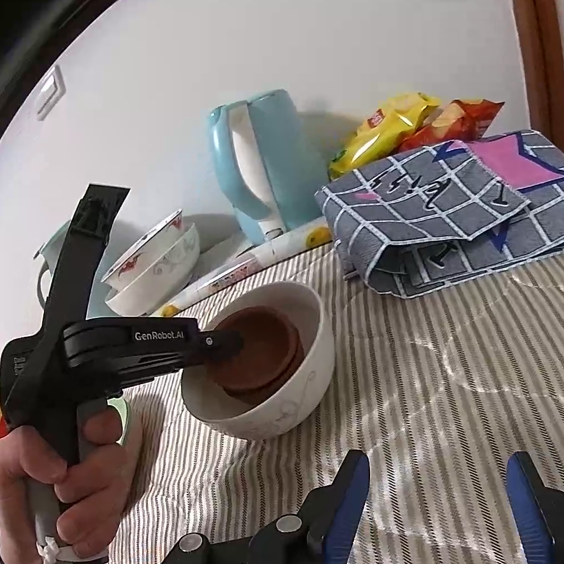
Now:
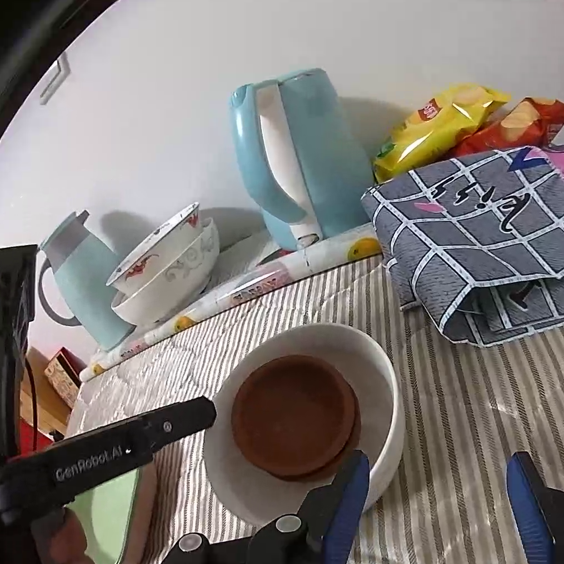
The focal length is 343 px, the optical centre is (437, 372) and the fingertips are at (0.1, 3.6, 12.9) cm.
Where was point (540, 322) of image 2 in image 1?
[456, 276]
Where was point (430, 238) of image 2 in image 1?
[362, 216]
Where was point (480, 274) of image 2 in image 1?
[396, 236]
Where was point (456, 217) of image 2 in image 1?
[388, 202]
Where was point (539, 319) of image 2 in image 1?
[454, 274]
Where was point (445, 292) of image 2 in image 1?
[368, 252]
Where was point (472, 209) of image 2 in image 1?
[401, 195]
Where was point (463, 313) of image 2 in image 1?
[391, 274]
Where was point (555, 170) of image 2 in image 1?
[473, 157]
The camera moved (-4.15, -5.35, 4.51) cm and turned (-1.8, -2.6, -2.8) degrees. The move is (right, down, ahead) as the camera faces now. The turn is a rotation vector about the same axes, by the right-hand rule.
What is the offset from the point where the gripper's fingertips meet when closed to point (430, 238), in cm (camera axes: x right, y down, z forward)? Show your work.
Same point in image 1: (362, 216)
Lens distortion: too large to triangulate
Estimated depth: about 22.2 cm
Right of the camera: about -0.5 cm
Down from the camera: about -9.2 cm
Offset = (right, down, depth) - fingertips = (-0.5, -9.2, 22.2) - (0.1, 3.6, 12.9) = (-0.6, -12.8, 9.3) cm
Is that point where the fingertips would close? no
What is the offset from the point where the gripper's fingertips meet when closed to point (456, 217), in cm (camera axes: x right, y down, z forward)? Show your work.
Same point in image 1: (388, 202)
Lens distortion: too large to triangulate
Estimated depth: about 25.8 cm
Right of the camera: about 1.5 cm
Down from the camera: about -12.5 cm
Offset = (right, down, depth) - fingertips = (1.5, -12.5, 25.8) - (0.1, 3.6, 12.9) = (1.4, -16.1, 12.9) cm
Is that point where the fingertips would close? no
